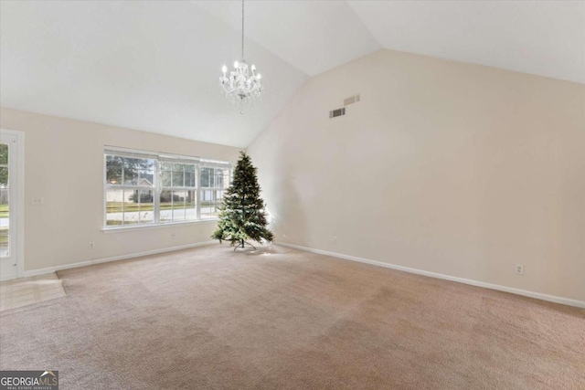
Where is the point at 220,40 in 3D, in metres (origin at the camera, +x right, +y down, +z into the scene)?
(-1.14, -2.46, 3.79)

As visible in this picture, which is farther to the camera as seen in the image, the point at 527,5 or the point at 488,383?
the point at 527,5

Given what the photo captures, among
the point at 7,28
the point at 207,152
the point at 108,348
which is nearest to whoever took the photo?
the point at 108,348

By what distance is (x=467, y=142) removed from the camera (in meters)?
3.52

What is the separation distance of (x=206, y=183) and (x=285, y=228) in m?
2.35

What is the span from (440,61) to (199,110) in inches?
172

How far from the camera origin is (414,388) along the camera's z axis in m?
1.64

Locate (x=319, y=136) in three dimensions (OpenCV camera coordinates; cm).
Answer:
(59, -128, 521)

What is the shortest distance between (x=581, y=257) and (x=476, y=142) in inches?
71.0

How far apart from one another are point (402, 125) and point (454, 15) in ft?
5.62

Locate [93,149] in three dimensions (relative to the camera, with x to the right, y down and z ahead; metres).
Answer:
(-3.58, -0.82, 4.29)

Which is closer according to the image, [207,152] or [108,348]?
[108,348]

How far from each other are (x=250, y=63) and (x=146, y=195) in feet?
11.3

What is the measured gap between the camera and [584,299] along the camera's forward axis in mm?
2826

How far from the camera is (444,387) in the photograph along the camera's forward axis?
5.44ft

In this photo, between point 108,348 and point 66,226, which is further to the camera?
point 66,226

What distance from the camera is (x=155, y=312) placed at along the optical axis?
8.59 ft

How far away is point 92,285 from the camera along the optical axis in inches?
132

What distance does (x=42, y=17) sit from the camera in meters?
2.71

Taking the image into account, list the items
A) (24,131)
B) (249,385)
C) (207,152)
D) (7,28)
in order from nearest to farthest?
1. (249,385)
2. (7,28)
3. (24,131)
4. (207,152)

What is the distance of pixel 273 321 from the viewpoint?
248 centimetres

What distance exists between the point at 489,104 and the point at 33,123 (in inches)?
269

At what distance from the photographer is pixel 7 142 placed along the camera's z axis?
11.6 feet
